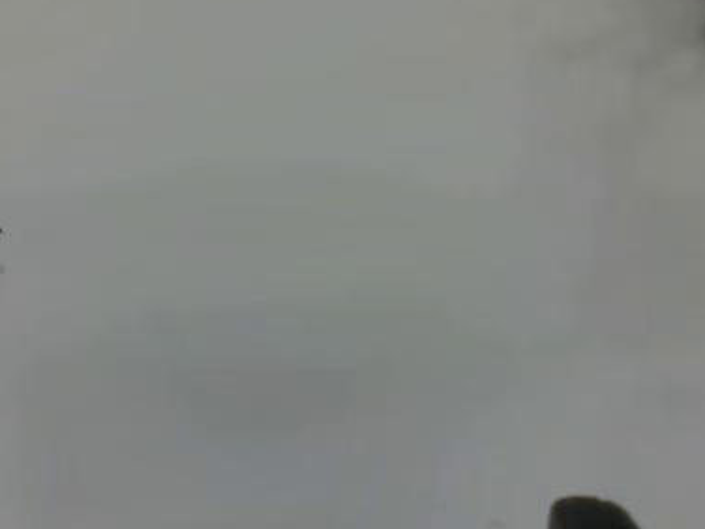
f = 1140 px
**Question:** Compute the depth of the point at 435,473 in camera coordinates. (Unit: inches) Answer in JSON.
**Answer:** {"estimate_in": 19.1}

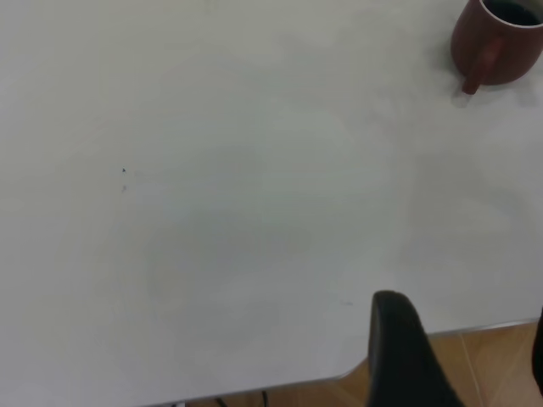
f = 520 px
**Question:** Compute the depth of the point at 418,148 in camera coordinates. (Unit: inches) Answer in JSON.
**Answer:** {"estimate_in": 21.7}

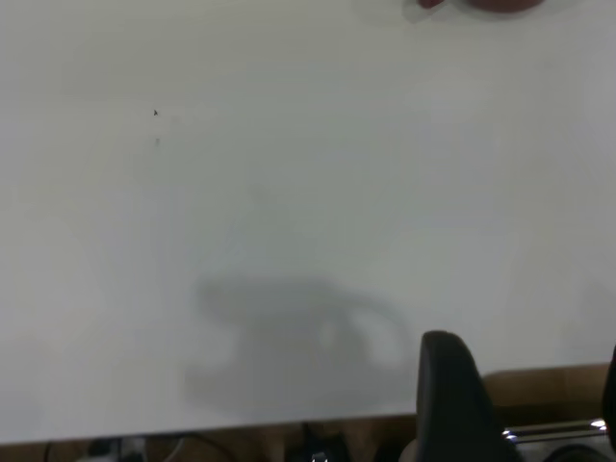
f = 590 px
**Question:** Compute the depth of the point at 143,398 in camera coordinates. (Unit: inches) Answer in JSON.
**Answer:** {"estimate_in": 16.9}

